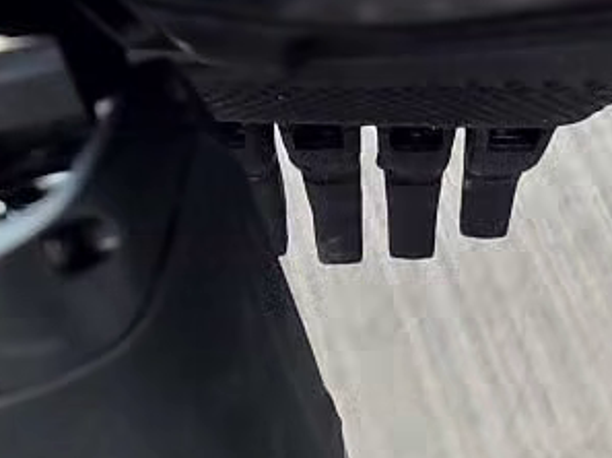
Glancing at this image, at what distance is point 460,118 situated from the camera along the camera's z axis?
0.086 metres

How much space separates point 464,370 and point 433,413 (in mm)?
55

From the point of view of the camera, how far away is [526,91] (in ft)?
0.243

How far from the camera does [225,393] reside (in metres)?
0.060

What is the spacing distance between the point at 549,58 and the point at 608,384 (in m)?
0.577

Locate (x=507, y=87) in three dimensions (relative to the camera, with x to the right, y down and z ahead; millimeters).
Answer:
(25, -18, 74)

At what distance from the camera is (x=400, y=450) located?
650mm

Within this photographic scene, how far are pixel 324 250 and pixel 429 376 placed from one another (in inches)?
19.57

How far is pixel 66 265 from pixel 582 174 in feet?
2.033

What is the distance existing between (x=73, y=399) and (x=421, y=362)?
0.628 metres

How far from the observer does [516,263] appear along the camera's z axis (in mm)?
611

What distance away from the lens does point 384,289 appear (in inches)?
26.98

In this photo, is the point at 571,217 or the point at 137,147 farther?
the point at 571,217

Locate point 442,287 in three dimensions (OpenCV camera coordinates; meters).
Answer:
(0.144, 0.062, 0.649)

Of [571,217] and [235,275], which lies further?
[571,217]

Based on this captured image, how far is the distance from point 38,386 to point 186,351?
0.44 inches

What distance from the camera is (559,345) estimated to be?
58.0 cm

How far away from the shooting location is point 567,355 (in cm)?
57.5

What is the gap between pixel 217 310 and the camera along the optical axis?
58 millimetres

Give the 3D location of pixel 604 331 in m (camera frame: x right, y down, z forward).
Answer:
(0.281, 0.097, 0.562)

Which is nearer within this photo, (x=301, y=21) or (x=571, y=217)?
(x=301, y=21)
